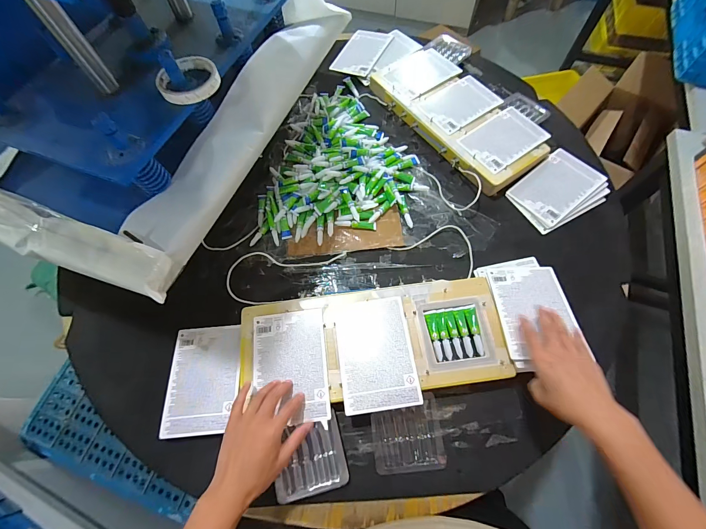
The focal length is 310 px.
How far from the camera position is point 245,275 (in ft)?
1.937

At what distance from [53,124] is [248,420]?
507mm

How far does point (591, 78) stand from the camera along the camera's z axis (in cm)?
123.3

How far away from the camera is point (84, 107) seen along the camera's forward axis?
1.542 feet

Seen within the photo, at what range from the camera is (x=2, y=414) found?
92.9 cm

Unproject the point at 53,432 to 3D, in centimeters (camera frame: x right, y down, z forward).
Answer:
(-76.6, 42.9, 79.1)

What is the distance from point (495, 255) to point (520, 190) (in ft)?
0.554

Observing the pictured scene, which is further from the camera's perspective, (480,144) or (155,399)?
(480,144)

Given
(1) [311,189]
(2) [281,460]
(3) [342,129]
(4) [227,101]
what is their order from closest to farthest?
(2) [281,460] < (4) [227,101] < (1) [311,189] < (3) [342,129]

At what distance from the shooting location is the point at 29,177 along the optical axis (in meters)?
0.499

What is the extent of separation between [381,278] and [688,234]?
60.0 centimetres

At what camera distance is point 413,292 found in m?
0.532

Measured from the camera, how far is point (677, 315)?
580 millimetres

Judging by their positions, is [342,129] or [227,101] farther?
[342,129]

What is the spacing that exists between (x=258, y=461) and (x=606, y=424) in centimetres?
39.4

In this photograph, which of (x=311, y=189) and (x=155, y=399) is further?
(x=311, y=189)

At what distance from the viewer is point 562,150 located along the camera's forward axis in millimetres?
671

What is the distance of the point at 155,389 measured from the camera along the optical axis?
0.521 metres

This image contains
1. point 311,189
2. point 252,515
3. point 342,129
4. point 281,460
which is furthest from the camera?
point 342,129

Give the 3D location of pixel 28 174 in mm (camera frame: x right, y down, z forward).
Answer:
(-529, -147, 504)

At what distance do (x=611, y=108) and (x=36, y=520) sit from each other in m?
2.244

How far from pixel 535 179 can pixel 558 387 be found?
1.493 ft

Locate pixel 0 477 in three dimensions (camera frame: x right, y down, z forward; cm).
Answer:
(-74.1, 44.8, 65.0)
